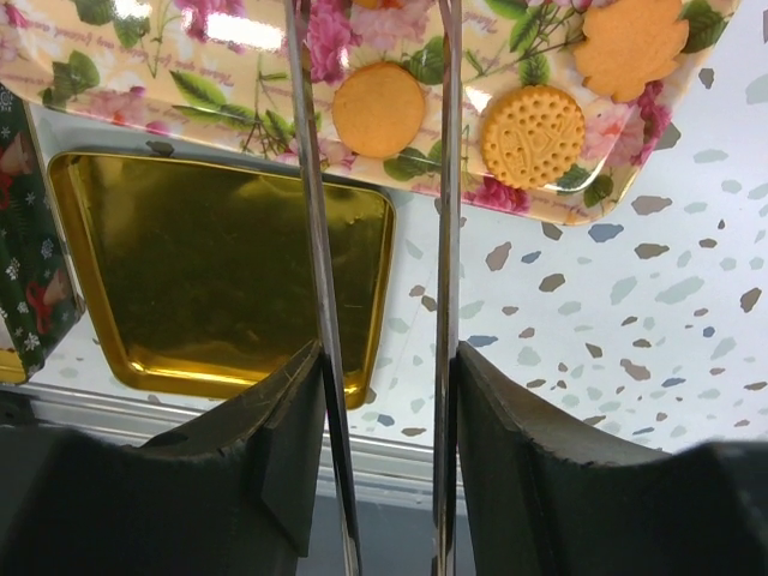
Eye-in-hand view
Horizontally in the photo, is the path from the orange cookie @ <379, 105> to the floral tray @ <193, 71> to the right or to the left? left
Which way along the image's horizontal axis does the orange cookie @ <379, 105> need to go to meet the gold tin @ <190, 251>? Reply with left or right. left
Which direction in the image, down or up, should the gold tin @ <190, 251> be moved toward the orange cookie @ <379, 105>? up
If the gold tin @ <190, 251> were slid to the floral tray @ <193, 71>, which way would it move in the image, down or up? up
